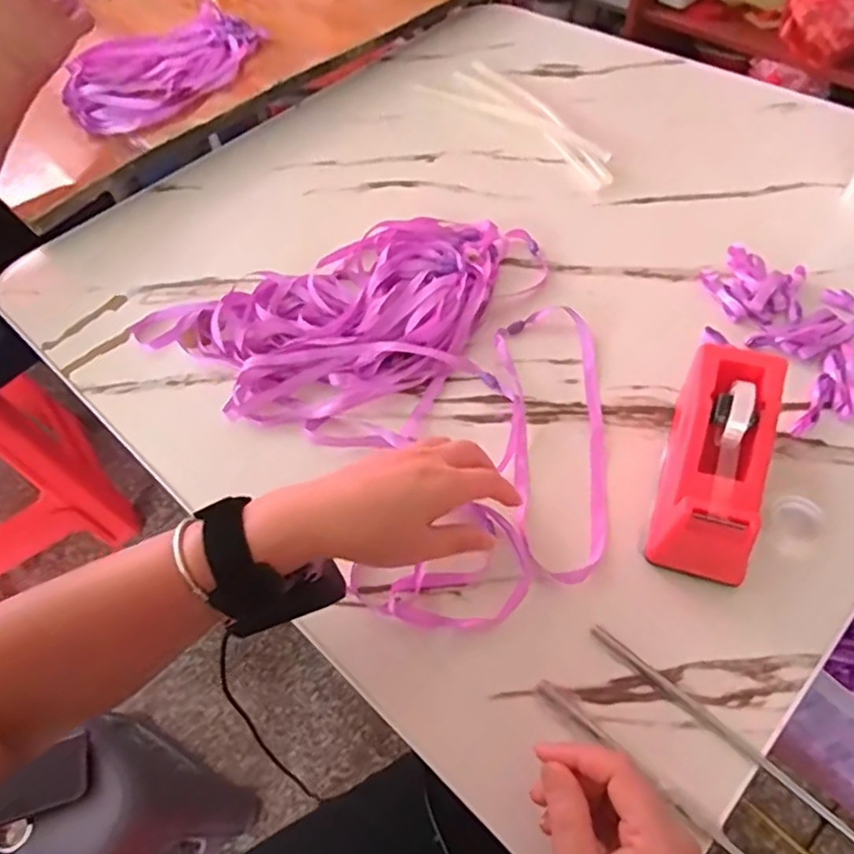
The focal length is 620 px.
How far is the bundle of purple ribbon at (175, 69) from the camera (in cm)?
77.5
